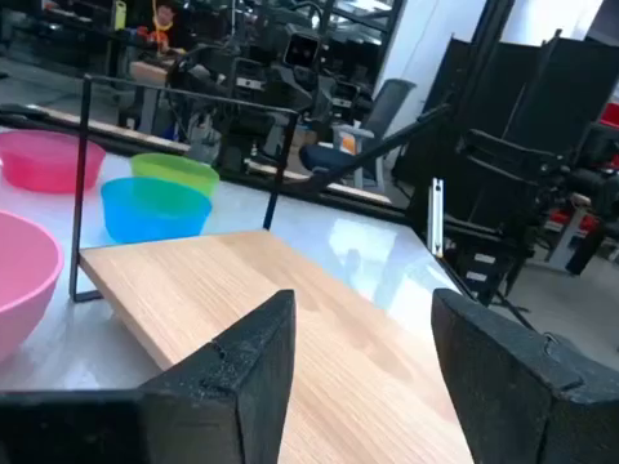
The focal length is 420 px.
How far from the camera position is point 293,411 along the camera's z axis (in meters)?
0.25

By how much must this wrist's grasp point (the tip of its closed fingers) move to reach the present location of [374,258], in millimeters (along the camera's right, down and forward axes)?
(84, 20, 516)

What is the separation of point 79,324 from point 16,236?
81 mm

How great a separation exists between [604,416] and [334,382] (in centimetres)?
24.7

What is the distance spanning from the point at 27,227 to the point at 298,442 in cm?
24.8

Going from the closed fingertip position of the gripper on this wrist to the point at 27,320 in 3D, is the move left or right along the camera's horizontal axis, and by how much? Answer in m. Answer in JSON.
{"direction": "left", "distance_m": 0.179}

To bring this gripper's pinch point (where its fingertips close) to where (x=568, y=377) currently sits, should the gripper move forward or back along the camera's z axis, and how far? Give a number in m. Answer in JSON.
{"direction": "back", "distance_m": 0.049}

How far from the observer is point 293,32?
0.61 meters

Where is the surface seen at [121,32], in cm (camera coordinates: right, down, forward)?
(-147.0, -156.5, 332.8)

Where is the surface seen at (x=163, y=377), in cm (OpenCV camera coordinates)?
(-2.2, 2.2, 6.4)

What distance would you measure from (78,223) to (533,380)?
35.1cm

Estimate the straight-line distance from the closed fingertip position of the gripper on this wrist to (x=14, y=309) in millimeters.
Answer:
215

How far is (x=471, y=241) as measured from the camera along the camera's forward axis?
0.84 meters

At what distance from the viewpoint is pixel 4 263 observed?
1.019 ft

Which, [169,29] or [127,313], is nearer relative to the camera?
[127,313]

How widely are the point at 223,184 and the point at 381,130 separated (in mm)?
2093

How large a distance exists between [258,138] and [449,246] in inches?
16.99

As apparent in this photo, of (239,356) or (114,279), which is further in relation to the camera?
(114,279)

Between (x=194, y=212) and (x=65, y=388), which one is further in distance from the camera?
(x=194, y=212)

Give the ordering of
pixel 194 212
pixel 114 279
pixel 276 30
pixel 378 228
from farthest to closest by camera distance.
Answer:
pixel 378 228, pixel 276 30, pixel 194 212, pixel 114 279

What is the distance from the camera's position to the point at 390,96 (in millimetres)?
2689

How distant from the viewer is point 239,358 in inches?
2.68

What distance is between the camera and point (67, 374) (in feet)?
0.94

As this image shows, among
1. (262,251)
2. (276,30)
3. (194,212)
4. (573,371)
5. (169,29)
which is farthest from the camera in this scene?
(169,29)

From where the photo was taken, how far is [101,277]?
12.77 inches

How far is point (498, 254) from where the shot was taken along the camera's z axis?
86.1 cm

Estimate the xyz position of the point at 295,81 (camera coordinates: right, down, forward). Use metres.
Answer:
(-0.018, -0.210, 0.586)
